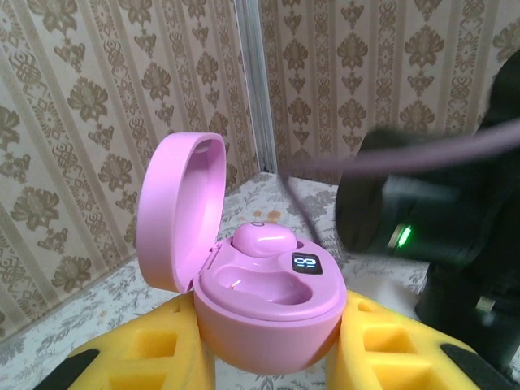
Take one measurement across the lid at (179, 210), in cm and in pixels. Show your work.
Physical size ≈ 3.7 cm
Edge pixels: (166, 289), (192, 133)
Apparent size = sqrt((192 - 166)^2 + (289 - 133)^2) = 158 px
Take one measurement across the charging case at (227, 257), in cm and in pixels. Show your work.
Physical size ≈ 5.6 cm
Edge pixels: (147, 170), (321, 358)
Apparent size = sqrt((321 - 147)^2 + (358 - 170)^2) = 256 px
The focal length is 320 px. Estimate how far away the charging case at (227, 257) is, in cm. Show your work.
Distance = focal length * physical size / apparent size = 320 * 5.6 / 256 = 7.0 cm
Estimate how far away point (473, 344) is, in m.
0.18
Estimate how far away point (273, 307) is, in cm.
6.7
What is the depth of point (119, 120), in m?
0.58
